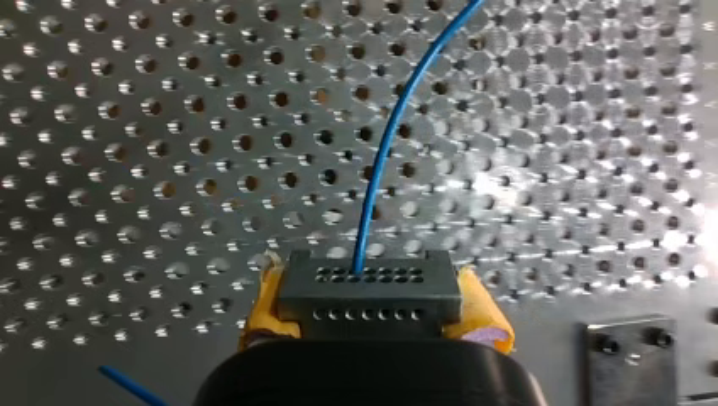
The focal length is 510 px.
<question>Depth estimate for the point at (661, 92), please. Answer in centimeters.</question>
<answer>26.6 cm</answer>
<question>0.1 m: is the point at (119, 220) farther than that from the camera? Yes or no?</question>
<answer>Yes</answer>
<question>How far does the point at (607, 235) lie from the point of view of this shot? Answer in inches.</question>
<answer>10.7 in</answer>
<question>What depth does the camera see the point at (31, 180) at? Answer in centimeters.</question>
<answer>24.3 cm</answer>
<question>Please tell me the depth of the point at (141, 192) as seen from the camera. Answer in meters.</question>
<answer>0.248 m</answer>
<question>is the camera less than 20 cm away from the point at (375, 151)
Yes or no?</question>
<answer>No</answer>
